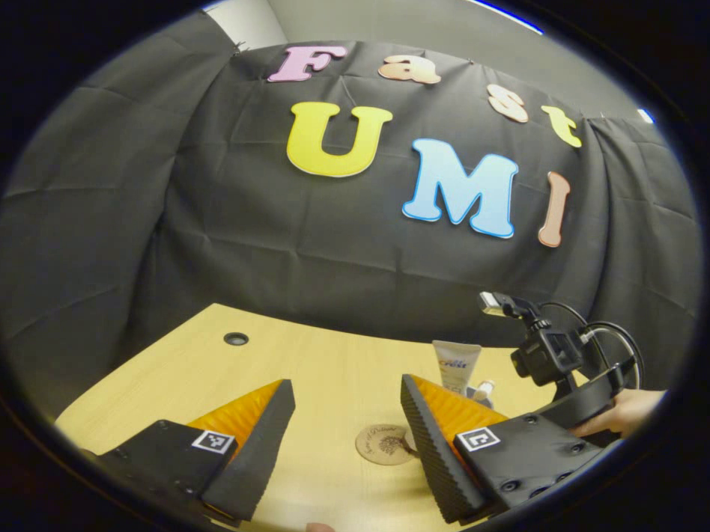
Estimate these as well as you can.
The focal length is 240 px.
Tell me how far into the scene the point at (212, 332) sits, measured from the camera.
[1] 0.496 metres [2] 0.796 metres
[1] 0.496 metres
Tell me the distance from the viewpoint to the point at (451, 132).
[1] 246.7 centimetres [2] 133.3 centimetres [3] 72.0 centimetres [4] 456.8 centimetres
[3] 72.0 centimetres
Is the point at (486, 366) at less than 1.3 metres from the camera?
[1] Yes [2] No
[1] Yes
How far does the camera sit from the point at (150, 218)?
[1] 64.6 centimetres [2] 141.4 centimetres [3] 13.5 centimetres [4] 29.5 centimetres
[1] 64.6 centimetres
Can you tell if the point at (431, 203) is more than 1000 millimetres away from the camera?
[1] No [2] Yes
[1] No
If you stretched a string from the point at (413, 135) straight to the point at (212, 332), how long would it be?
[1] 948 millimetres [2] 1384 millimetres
[1] 948 millimetres
